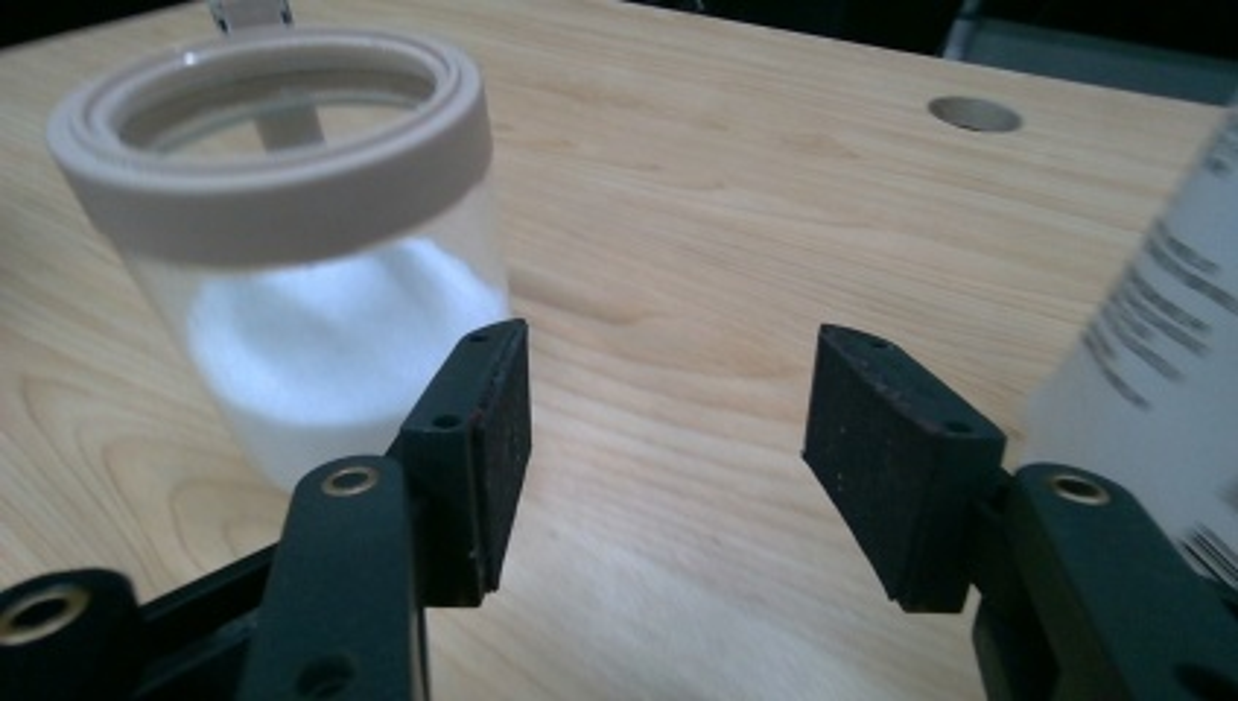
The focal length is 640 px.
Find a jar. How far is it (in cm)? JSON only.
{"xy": [308, 249], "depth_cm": 10.8}
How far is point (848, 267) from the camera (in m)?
0.242
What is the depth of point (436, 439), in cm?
7.1
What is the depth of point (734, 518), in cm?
16.2
